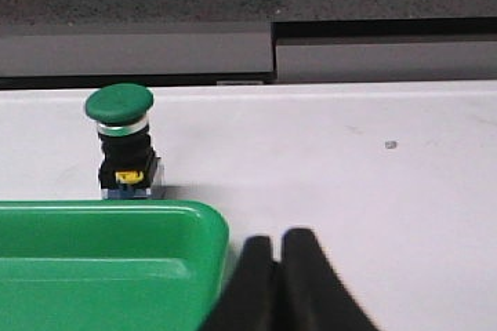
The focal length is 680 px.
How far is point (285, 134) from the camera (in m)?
0.486
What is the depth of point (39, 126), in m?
0.512
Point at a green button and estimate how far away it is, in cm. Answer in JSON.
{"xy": [116, 104], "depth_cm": 37.7}
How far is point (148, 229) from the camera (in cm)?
37.2
